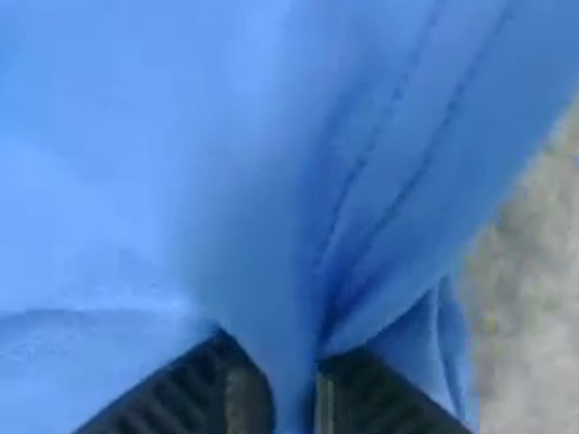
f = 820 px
Looking through the camera, the blue shirt located at [152, 88] is about 14.2 centimeters away.
The distance from the camera to the point at [218, 361] is 12.5 centimeters.
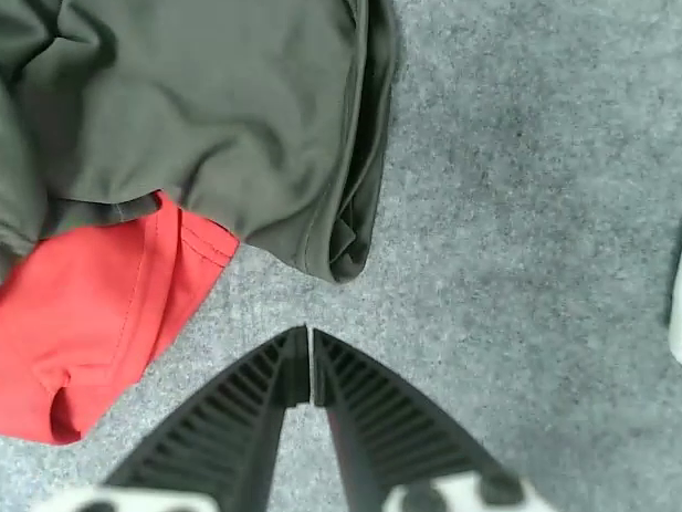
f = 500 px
Looking through the camera, the point at [234, 292] is about 26.1 centimeters away.
The distance from the camera to the point at [293, 337] is 12.7 centimeters.
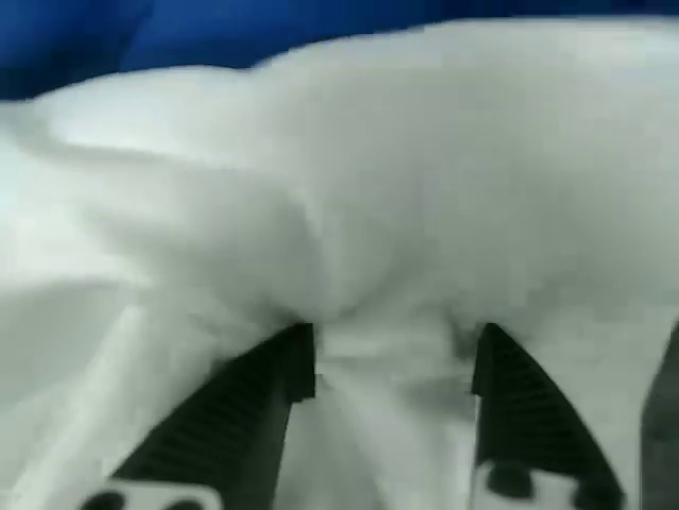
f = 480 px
Looking through the camera, the blue shirt located at [105, 33] is about 13.3 centimeters away.
The distance from the camera to the white shirt located at [425, 160] is 13.6 centimeters.
